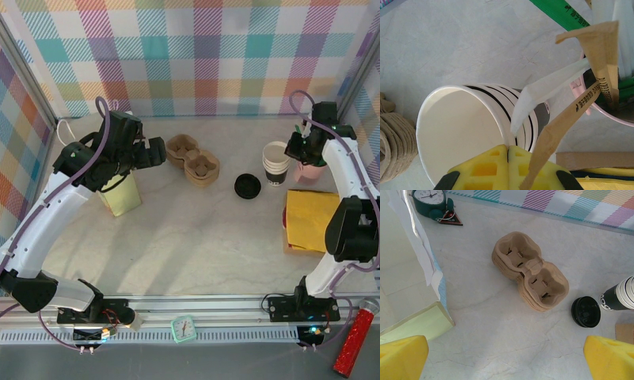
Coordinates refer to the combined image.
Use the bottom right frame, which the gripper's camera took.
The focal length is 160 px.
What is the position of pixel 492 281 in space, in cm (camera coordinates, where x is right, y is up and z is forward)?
(-3.3, 1.2, 44.2)

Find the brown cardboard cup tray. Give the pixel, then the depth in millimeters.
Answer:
(529, 275), 370 millimeters

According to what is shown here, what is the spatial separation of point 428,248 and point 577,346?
45.7 cm

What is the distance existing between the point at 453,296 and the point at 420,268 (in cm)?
11.2

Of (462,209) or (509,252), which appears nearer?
(509,252)

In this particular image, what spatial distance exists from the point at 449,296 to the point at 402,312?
112 millimetres

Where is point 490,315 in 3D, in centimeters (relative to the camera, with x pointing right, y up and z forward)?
(-3.7, -7.9, 41.2)

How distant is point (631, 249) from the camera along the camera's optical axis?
2.063 feet

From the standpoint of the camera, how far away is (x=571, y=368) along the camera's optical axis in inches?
16.57

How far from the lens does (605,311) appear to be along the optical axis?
50.5 cm

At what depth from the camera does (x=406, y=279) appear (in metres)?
0.39

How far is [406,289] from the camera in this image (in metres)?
0.38

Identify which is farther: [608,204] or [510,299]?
[608,204]

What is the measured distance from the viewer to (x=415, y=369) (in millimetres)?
83

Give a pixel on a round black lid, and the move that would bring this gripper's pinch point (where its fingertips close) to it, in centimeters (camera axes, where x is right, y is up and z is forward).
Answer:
(585, 311), offset (24.0, -4.4, 36.7)

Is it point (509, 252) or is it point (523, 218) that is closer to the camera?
point (509, 252)

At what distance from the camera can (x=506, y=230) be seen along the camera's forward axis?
0.51m

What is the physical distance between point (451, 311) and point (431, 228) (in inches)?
9.74

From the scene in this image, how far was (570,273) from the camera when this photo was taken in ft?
1.70
